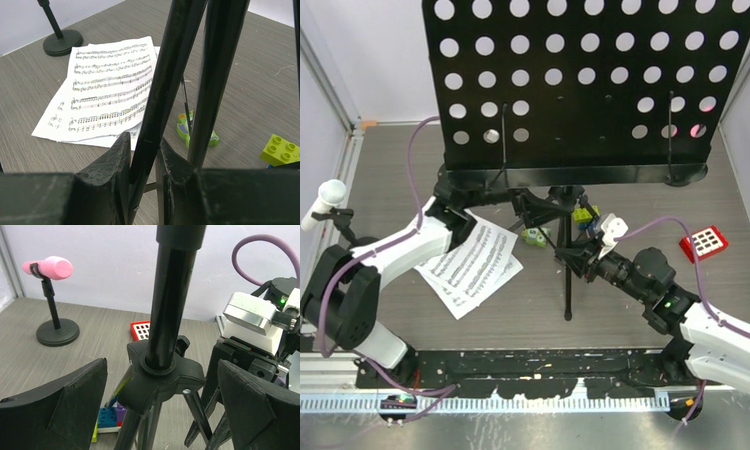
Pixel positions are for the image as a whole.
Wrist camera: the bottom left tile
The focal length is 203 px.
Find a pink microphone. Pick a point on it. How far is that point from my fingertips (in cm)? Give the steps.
Where the fingertips would meet: pixel (161, 363), depth ≈ 14.9 cm
Pink microphone: pixel (48, 266), depth ≈ 38.2 cm
Forward = object depth - fingertip depth = 38.2 - 14.9 = 23.3 cm
Right of the fingertips ≈ -21.9 cm
Down from the fingertips ≈ -15.5 cm
Total distance = √(forward² + right² + down²) = √(23.3² + (-21.9)² + (-15.5)²) = 35.5 cm
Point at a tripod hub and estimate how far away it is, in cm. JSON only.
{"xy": [163, 374], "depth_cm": 13.9}
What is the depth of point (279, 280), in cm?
25.3
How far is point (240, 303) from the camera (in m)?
0.190
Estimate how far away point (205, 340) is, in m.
0.654
